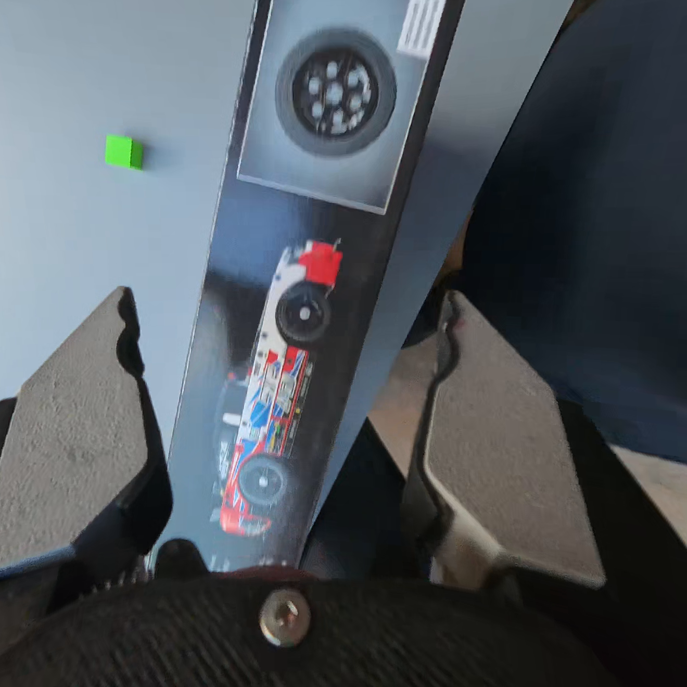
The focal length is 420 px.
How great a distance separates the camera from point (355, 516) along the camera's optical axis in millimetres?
445

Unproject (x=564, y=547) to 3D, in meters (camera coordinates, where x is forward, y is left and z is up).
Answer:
(0.067, -0.031, -0.029)

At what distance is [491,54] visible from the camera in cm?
37.6

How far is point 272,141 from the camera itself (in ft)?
0.48

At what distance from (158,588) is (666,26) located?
317 millimetres

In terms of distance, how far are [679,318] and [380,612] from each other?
202 millimetres

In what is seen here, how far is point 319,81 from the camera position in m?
0.14

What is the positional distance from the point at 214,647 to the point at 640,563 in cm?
5.9

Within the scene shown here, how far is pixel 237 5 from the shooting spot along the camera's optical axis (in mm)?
355

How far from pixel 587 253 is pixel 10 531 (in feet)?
0.90

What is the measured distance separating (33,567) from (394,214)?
144 mm

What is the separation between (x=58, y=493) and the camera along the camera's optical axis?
0.207ft

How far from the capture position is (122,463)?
0.07m

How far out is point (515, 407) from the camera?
0.09 meters

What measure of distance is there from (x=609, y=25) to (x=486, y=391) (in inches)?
12.39

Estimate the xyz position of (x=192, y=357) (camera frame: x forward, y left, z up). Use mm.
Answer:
(169, 65, -5)

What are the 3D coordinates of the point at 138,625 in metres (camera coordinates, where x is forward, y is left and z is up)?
(0.048, 0.025, -0.033)

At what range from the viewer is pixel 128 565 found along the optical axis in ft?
0.22
